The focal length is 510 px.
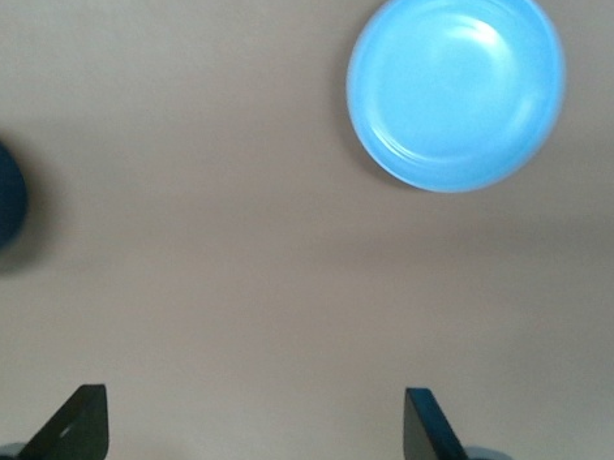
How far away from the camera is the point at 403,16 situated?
475 millimetres

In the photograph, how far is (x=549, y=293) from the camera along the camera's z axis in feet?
1.839

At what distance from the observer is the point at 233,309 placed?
58.3 cm

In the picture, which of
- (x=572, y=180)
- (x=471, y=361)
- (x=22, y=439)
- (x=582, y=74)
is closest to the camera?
(x=582, y=74)

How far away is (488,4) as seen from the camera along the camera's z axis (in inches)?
18.41

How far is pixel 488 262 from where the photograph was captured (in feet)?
1.816

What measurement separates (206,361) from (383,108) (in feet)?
1.168

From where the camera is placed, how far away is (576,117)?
1.654ft

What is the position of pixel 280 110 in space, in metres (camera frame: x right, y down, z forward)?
(-0.027, -0.123, 0.515)

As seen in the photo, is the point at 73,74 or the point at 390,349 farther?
the point at 390,349

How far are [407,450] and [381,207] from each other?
1.341 feet

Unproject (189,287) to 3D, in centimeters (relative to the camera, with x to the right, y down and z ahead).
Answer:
(-13.5, 6.6, 57.7)

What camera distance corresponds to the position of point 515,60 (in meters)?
0.483

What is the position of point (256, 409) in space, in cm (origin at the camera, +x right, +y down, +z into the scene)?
(-6.2, 22.0, 62.0)

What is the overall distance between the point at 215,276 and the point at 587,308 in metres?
0.414

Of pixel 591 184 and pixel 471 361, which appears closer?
pixel 591 184

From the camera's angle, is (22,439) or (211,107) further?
(22,439)

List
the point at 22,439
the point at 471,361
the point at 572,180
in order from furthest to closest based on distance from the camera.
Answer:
the point at 22,439, the point at 471,361, the point at 572,180

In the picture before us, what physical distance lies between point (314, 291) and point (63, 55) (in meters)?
0.365

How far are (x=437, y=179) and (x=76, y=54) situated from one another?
39.0 cm

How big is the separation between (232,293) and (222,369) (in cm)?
10.0

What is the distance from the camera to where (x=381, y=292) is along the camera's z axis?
56.9 centimetres

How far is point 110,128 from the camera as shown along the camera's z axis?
0.526 meters
